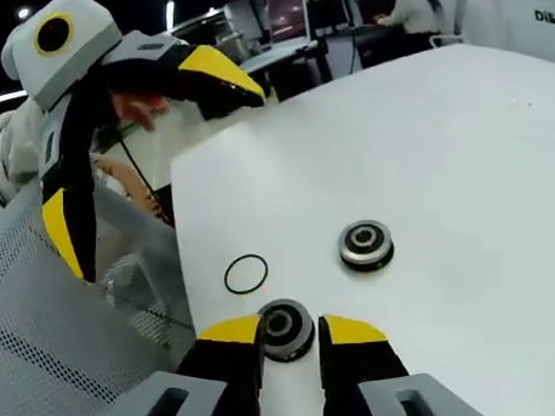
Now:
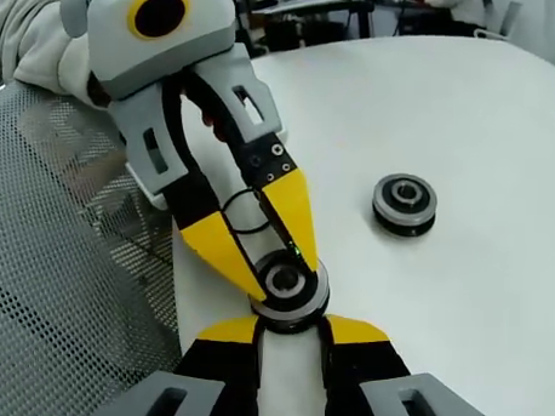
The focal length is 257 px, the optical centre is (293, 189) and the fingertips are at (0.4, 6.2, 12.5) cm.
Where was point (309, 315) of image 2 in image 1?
[301, 344]
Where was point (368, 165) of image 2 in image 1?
[335, 214]
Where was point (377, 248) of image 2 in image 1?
[350, 284]
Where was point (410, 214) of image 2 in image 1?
[370, 252]
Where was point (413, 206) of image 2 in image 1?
[372, 246]
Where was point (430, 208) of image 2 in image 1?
[386, 243]
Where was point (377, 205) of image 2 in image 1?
[343, 253]
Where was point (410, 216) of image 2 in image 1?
[371, 254]
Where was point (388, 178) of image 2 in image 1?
[347, 229]
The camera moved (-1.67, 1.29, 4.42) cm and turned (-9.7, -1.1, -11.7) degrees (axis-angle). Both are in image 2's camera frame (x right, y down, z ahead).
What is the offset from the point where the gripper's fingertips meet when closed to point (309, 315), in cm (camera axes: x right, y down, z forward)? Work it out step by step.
In image 1: (301, 344)
Lens distortion: too large to triangulate
Depth ≈ 10.9 cm
Right of the camera ≈ 0.7 cm
Down from the camera ≈ 5.8 cm
From the fingertips = (right, down, depth) − fingertips = (0.7, 5.8, 10.9) − (0.4, 6.2, 12.5) = (0.3, -0.4, -1.6) cm
Between the fingers? yes
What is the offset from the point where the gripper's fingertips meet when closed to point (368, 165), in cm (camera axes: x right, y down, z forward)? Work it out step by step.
In image 1: (335, 214)
Lens distortion: too large to triangulate
Depth ≈ 20.1 cm
Right of the camera ≈ 6.1 cm
Down from the camera ≈ -2.0 cm
From the fingertips = (right, down, depth) − fingertips = (6.1, -2.0, 20.1) − (0.4, 6.2, 12.5) = (5.7, -8.2, 7.6) cm
Between the fingers? no
